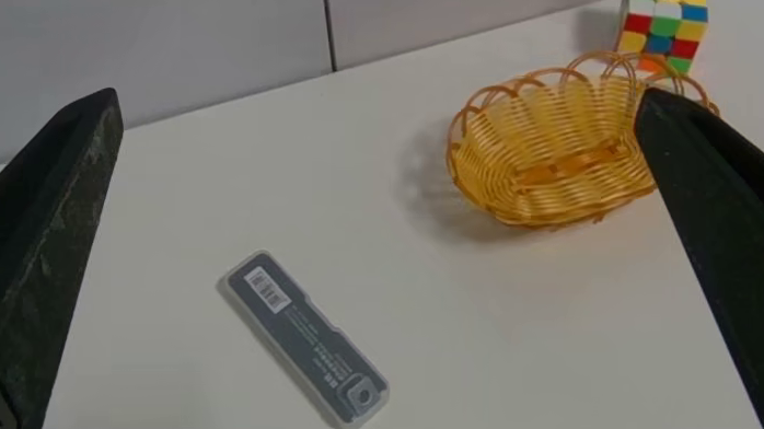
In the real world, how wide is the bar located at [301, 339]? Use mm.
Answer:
roughly 36 mm
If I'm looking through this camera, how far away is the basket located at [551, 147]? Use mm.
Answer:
476 mm or so.
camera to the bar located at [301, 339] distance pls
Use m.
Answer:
Its depth is about 0.424 m.
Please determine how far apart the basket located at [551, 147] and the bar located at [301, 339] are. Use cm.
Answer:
roughly 20.9 cm
